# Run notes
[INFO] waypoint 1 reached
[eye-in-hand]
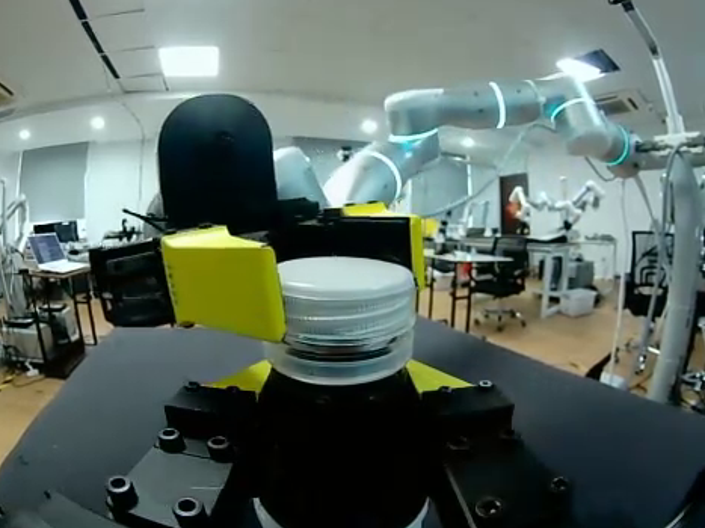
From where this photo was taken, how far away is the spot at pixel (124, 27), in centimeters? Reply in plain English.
The depth of the spot at pixel (124, 27) is 124 centimeters.

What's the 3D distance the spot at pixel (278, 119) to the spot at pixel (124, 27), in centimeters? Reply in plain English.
The distance separating the spot at pixel (278, 119) and the spot at pixel (124, 27) is roughly 206 centimeters.

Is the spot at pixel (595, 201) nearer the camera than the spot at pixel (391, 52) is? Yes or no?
No

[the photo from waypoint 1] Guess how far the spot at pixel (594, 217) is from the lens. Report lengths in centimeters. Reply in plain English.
The z-distance from the camera to the spot at pixel (594, 217) is 390 centimeters.

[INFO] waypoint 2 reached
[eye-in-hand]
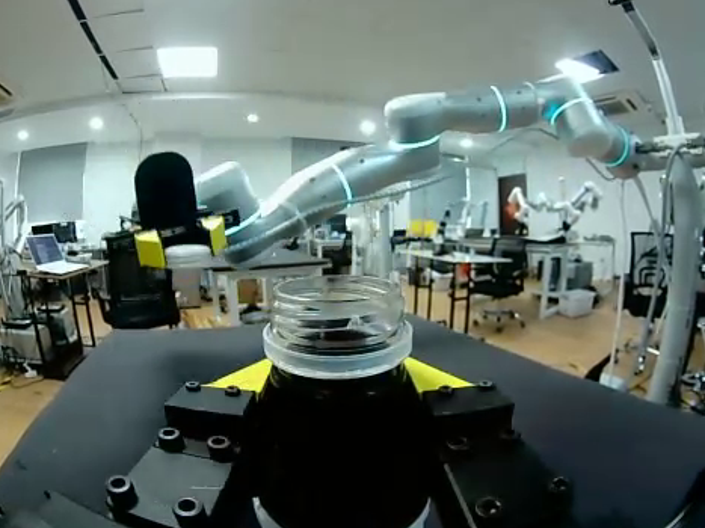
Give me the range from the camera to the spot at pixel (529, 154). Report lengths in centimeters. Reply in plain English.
In camera coordinates, the spot at pixel (529, 154) has a depth of 468 centimeters.

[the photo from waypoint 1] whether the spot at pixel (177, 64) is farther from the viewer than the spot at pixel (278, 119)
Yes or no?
No

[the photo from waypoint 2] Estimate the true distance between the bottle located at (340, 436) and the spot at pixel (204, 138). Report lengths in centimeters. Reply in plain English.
Measured point to point, the bottle located at (340, 436) and the spot at pixel (204, 138) are 404 centimeters apart.

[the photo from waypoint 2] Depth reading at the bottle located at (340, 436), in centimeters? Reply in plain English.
The bottle located at (340, 436) sits 9 centimeters from the camera.

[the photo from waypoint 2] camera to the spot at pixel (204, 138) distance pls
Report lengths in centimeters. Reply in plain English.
The camera is separated from the spot at pixel (204, 138) by 336 centimeters.

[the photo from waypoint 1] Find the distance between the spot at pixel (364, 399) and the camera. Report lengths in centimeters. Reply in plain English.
The camera is separated from the spot at pixel (364, 399) by 8 centimeters.

